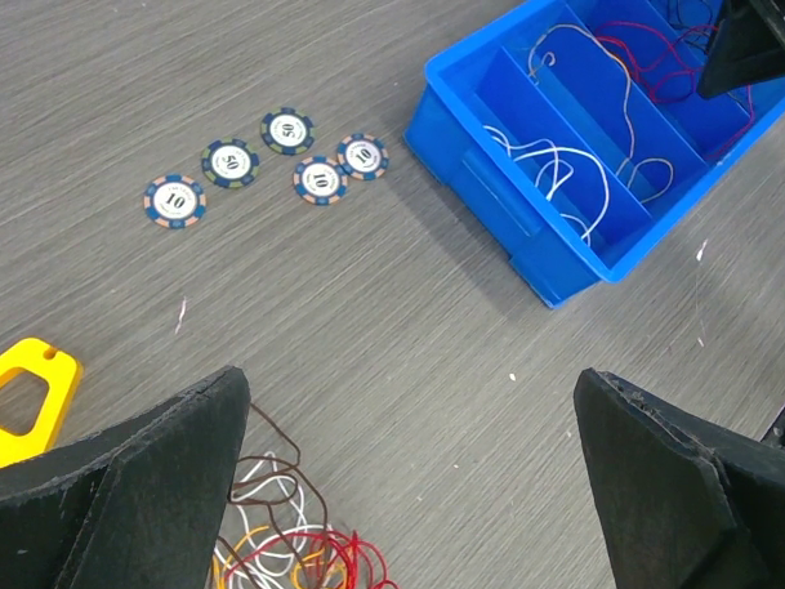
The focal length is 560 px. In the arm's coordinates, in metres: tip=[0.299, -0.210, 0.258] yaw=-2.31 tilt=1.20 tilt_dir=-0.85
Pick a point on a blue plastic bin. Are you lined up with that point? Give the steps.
Blue plastic bin: at (493, 103)
Where the gripper would land if it went straight down: (325, 445)
Error right in the picture ≈ 0.122 m
Error up in the picture ≈ 0.285 m
Picture right, in the arm's axes = (cos(yaw), sin(yaw)) = (cos(-2.31), sin(-2.31)) = (-0.674, -0.739)
Picture up, in the arm's axes = (-sin(yaw), cos(yaw)) = (0.739, -0.674)
Move = error right × picture right + error up × picture up = 0.122 × (-0.674, -0.739) + 0.285 × (0.739, -0.674) = (0.128, -0.282) m
Target = tip + move = (0.299, -0.210) + (0.128, -0.282) = (0.427, -0.492) m
Length of the move = √(0.128² + (-0.282)²) = 0.310 m
Lined up (within 0.02 m)? 0.310 ≥ 0.02, so no
